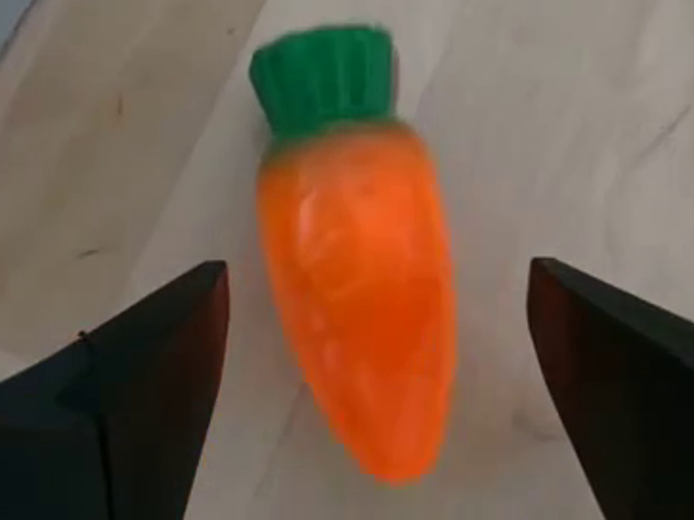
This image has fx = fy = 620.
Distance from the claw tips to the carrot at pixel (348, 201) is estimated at 15mm.
